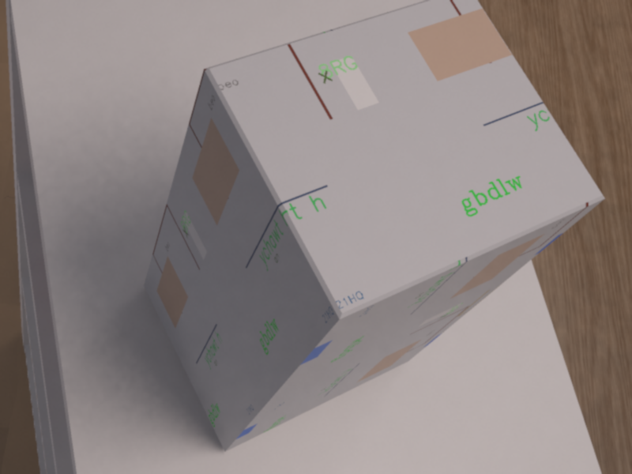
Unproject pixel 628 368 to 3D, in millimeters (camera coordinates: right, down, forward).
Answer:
(654, 276, 2005)

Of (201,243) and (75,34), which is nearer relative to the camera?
(201,243)

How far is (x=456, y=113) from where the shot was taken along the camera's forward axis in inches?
8.78

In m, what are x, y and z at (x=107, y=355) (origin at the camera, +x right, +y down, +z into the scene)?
(-0.069, 0.039, 0.318)

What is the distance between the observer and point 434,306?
0.247m

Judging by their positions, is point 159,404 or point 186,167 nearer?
point 186,167

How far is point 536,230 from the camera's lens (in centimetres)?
21.7

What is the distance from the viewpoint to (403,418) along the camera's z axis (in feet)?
1.104

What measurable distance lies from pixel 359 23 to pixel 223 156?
0.045m

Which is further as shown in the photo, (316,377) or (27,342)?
(27,342)

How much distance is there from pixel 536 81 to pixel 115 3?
78.39 inches

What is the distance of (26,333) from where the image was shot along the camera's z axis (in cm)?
73.3

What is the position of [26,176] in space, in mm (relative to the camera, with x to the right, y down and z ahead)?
(-150, -31, 496)

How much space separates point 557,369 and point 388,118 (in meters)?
0.178

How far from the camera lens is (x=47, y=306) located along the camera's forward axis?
1.546ft

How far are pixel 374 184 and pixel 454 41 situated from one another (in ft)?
0.154

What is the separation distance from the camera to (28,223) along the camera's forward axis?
1.594 ft

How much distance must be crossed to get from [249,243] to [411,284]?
0.143 feet

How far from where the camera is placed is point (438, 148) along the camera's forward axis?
21.8cm

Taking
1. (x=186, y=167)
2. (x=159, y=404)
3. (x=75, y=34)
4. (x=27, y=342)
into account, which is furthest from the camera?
(x=27, y=342)

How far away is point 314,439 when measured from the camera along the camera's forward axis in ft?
1.067

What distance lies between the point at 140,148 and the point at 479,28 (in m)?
0.158

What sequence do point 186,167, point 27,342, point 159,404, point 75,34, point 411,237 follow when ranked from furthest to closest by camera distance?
1. point 27,342
2. point 75,34
3. point 159,404
4. point 186,167
5. point 411,237
